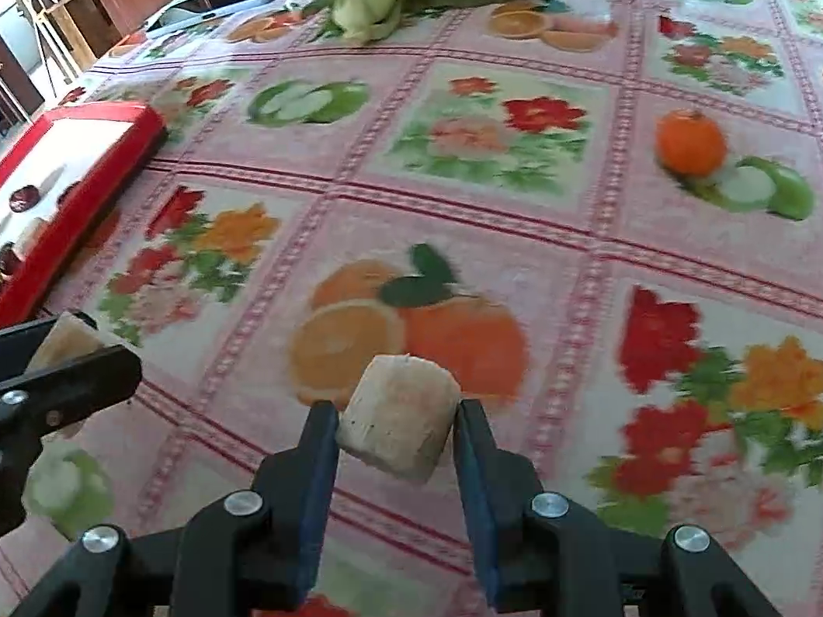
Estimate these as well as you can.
With +z pointing forward from the camera, does the orange located at (331, 349) have the greater z coordinate compared with the pale cut cylinder located at (396, 423)?
[A] no
[B] yes
Answer:
B
If the orange located at (331, 349) and the pale cut cylinder located at (396, 423) were slid sideways until both sat on one line of sight from the camera, which would block the view of the other, the pale cut cylinder located at (396, 423) or the orange located at (331, 349)?
[A] the pale cut cylinder
[B] the orange
Answer:
A
